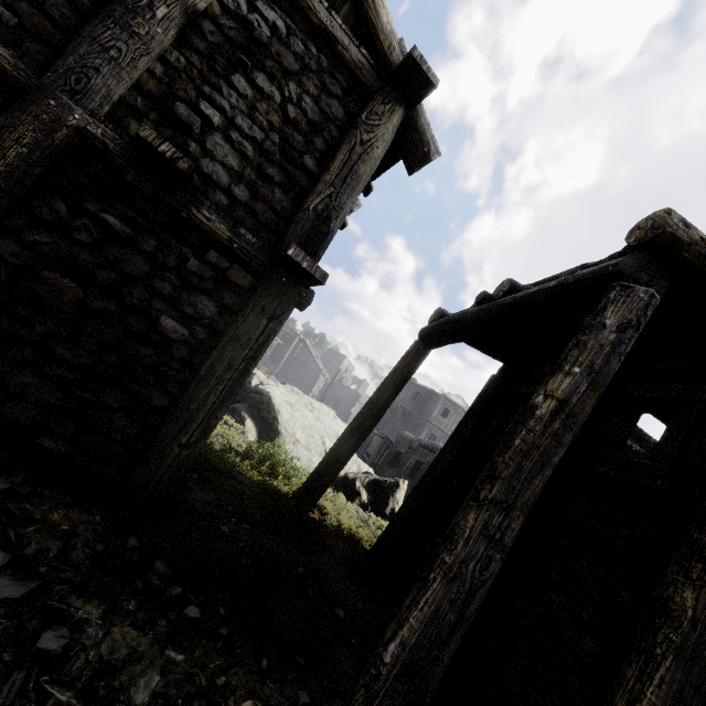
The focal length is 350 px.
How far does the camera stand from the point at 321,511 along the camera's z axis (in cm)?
806

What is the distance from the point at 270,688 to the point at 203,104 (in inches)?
208

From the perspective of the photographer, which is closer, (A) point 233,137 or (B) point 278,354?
(A) point 233,137

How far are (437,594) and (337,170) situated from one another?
4374 millimetres

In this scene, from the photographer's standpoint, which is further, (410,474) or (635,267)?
(410,474)

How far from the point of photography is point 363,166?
4422 mm

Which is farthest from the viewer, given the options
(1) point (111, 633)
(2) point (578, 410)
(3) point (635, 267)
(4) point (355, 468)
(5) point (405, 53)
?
(4) point (355, 468)

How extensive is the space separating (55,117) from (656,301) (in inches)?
216

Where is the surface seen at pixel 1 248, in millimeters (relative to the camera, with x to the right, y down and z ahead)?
(-3023, -897, 3037)

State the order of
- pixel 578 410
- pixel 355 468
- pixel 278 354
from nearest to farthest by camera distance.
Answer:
pixel 578 410
pixel 355 468
pixel 278 354

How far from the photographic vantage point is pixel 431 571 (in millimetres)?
2631

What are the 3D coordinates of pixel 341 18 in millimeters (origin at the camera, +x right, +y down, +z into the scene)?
(-146, -4212, 4441)

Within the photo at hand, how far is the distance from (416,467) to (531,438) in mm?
14775

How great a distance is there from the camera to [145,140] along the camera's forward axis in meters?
3.11

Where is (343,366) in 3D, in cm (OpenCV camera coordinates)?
(-171, 252, 6456)

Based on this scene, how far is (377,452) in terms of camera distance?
19.6m

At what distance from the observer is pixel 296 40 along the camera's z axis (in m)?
4.16

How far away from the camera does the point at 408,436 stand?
18.8m

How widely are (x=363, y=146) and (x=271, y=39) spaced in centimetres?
150

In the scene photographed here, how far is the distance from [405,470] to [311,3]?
645 inches

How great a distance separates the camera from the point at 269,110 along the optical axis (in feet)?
13.2

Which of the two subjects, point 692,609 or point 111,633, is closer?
point 111,633

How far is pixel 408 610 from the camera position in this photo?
2.56 m
